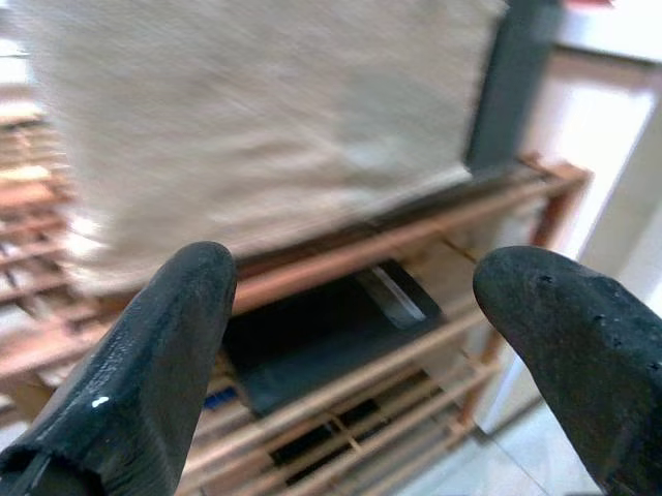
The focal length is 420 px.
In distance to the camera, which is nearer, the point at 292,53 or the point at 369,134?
the point at 292,53

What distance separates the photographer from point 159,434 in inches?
2.53

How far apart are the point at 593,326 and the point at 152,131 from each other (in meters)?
0.224

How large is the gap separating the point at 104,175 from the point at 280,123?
0.105 metres

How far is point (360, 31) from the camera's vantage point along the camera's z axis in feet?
0.850

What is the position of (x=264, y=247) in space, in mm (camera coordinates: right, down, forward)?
(-47, 4, 303)

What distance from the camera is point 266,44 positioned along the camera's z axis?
0.233 metres

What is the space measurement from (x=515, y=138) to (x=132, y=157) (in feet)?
1.212

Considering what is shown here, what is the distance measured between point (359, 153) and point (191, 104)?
12.6 centimetres

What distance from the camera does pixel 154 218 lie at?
251 mm

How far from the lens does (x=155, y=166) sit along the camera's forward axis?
237 millimetres

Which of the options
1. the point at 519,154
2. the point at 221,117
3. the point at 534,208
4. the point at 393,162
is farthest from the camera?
the point at 534,208

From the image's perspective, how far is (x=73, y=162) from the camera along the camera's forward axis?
22.3 centimetres

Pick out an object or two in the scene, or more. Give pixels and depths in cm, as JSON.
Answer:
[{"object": "rack", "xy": [393, 248], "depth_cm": 36.4}]

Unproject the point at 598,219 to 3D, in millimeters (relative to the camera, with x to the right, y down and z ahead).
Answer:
(346, -29, 532)

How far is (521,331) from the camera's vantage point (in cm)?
8.7

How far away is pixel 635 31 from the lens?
16.91 inches

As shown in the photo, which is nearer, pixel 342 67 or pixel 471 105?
pixel 342 67
